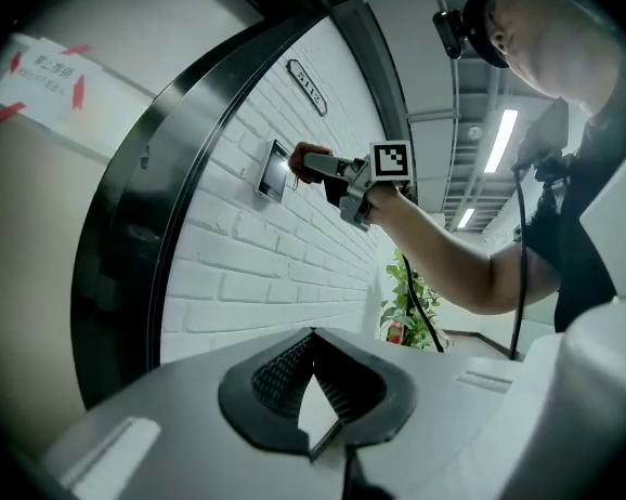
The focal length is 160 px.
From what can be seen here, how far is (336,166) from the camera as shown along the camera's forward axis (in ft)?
0.85

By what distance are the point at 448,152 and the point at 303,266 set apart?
270.0 centimetres

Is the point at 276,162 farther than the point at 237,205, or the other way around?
the point at 276,162

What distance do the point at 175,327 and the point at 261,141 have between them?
0.44 m

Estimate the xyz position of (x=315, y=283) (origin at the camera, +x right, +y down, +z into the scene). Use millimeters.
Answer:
(10, 120, 586)

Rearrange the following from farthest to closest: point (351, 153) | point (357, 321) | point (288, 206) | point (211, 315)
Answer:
point (357, 321), point (351, 153), point (288, 206), point (211, 315)

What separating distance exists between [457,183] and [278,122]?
3908 mm

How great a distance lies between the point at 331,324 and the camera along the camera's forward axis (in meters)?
0.72

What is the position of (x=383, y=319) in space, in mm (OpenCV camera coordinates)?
(532, 526, 1116)

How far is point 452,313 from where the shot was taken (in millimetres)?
3568

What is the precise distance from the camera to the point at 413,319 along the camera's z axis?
118.5 centimetres

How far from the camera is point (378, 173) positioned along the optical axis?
22.8 centimetres

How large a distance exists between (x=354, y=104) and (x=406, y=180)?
1.20m

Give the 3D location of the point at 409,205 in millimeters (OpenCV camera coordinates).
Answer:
(163, -76, 247)

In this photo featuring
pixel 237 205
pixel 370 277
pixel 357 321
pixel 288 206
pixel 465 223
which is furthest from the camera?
pixel 465 223

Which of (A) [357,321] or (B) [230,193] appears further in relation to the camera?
(A) [357,321]

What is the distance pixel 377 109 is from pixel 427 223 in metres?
2.46

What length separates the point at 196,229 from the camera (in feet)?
0.83

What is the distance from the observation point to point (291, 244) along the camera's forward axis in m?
0.47

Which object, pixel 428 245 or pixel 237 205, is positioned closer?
pixel 428 245

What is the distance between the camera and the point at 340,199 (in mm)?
289

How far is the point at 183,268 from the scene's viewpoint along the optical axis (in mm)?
238

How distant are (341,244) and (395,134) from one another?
2530mm
